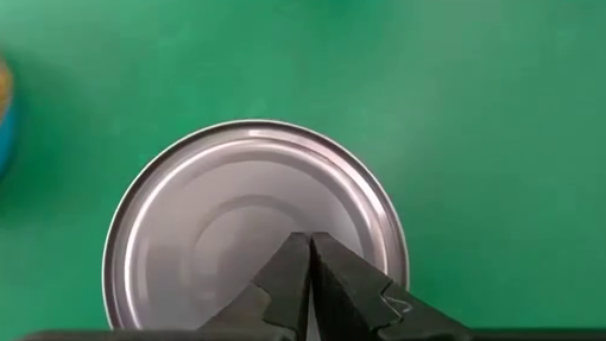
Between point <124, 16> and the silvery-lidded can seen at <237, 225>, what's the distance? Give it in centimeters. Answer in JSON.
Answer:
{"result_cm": 8.8}
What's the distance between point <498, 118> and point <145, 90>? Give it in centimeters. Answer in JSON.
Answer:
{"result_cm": 12.6}
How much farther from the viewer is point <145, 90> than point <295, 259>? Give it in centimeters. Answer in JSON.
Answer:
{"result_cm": 5.2}
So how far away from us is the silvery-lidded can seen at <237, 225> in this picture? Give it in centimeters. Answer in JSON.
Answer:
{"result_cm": 12.9}
